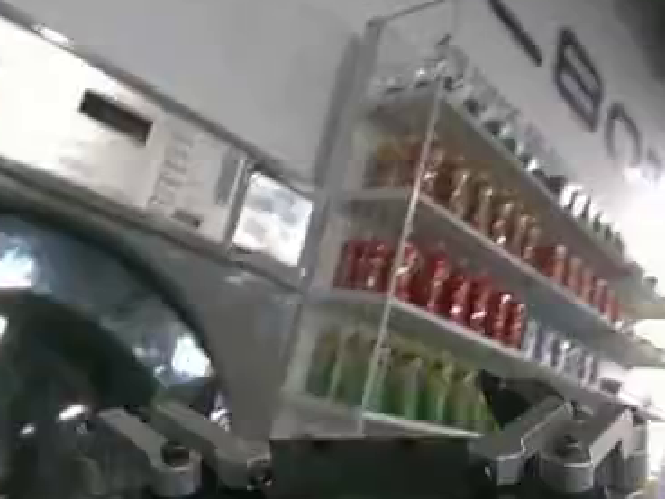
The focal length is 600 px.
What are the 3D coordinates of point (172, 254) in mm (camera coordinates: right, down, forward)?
(-160, 5, 596)

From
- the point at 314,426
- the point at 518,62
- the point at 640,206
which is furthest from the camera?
the point at 640,206

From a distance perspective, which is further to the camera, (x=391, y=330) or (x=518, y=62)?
(x=518, y=62)

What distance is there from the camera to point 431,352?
211.8 cm

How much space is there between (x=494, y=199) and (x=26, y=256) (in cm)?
185.7

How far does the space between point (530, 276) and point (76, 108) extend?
6.750 ft

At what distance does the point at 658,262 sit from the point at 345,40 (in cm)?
350.3

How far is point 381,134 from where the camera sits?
1.968 meters

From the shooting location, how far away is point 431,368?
83.11 inches

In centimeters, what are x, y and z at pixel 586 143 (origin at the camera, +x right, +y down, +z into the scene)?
(146.9, -61.4, 344.8)

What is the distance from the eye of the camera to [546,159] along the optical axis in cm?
308.4

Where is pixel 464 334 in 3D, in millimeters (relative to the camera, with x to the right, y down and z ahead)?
(434, 279, 1977)

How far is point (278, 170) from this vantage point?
0.697 m

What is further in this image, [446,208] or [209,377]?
[446,208]

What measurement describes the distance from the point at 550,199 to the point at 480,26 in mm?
860

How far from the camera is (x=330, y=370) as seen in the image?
6.231ft

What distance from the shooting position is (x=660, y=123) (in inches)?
171.65

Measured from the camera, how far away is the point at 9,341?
0.520m

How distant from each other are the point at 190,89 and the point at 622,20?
327.7 cm

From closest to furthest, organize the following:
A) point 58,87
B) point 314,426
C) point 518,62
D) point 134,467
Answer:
point 134,467 → point 58,87 → point 314,426 → point 518,62

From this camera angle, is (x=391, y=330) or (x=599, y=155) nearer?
(x=391, y=330)

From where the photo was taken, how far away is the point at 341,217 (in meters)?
1.920

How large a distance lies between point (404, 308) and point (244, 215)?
1.163 meters
